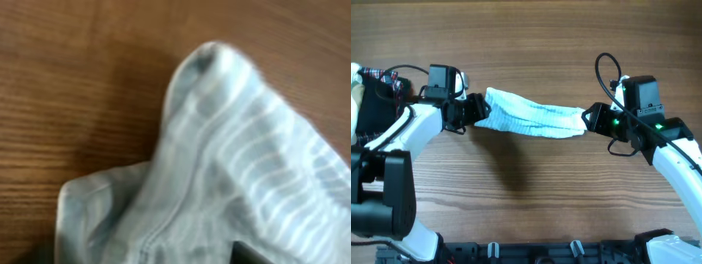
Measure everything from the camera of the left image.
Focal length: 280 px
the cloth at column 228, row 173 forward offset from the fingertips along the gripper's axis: 5.1 cm
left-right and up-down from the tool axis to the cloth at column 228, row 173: 4.3 cm to the right; 0.4 cm up
